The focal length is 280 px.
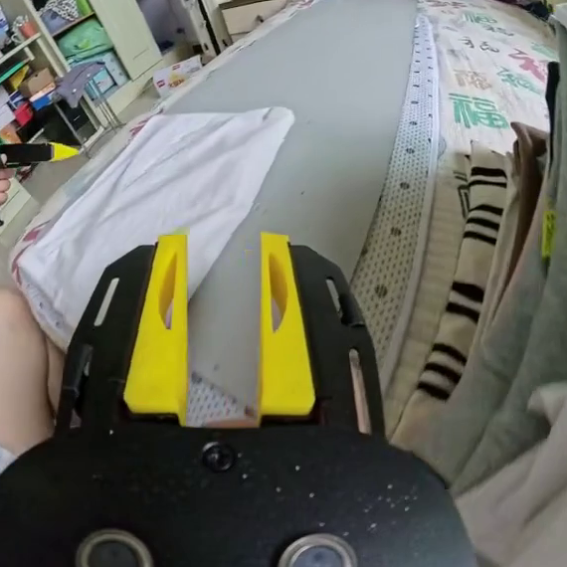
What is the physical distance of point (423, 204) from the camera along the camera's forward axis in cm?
26.8

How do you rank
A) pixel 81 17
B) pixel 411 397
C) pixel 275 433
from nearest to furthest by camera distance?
pixel 275 433, pixel 411 397, pixel 81 17

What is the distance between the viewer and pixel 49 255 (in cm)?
30.9

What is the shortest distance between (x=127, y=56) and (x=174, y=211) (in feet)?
7.872

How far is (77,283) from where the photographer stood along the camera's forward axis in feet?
0.904

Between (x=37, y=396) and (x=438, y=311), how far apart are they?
49.7 cm

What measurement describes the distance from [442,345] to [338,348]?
0.567 feet

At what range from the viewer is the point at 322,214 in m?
0.275

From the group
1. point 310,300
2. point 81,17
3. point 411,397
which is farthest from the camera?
point 81,17

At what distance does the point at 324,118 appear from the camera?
353mm

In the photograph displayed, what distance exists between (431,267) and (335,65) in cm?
45.6

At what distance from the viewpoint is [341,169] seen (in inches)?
11.87

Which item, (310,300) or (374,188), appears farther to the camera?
(374,188)

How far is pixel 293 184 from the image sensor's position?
0.300 metres

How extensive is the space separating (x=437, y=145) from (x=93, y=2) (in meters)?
2.518

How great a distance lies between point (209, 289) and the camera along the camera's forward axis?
252 mm

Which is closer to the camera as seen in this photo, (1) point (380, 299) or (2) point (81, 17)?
(1) point (380, 299)

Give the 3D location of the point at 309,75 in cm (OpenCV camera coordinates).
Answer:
(6.8, -38.2, 43.4)

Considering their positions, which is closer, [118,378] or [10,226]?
[118,378]

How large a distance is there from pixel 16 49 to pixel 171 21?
159.0cm

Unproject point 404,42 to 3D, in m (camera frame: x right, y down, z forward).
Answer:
(0.325, -0.539, 0.481)

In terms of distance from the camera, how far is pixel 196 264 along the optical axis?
0.873 feet

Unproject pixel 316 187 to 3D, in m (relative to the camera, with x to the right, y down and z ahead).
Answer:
(0.039, -0.102, 0.293)
